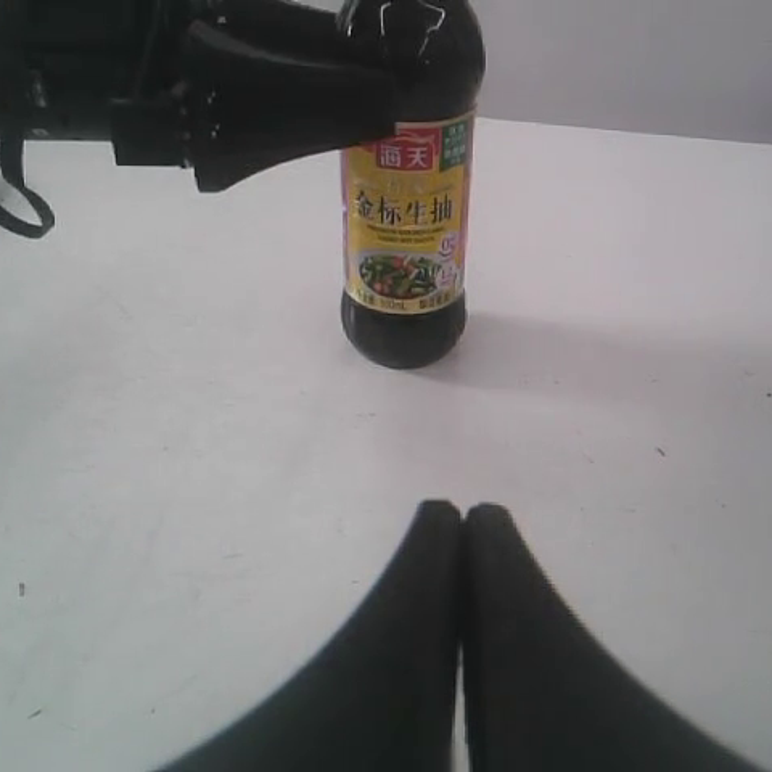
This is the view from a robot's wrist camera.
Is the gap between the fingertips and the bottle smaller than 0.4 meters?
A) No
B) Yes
B
